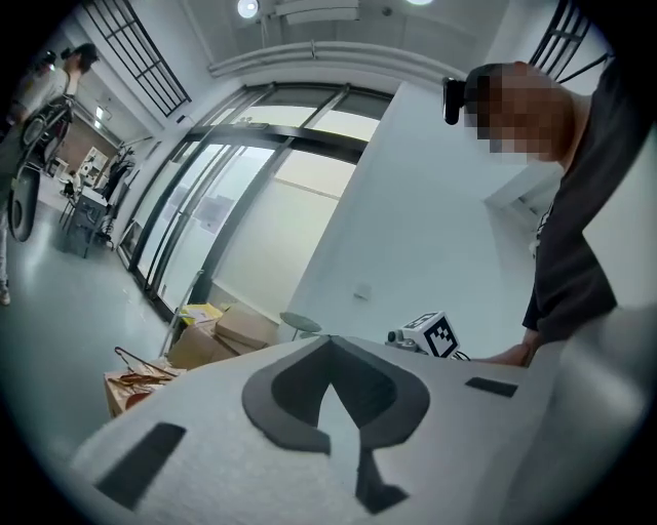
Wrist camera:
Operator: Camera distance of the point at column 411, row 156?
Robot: 1.138 m
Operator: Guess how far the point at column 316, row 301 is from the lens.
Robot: 0.917 m
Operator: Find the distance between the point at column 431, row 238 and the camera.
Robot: 0.971 m
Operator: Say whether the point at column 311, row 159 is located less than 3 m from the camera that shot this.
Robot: yes
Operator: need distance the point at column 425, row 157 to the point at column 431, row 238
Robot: 0.833 m
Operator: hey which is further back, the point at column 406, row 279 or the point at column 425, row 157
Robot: the point at column 425, row 157
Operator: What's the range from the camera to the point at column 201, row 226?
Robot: 1.437 m
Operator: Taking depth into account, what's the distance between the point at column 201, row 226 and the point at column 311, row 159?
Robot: 1.464 m
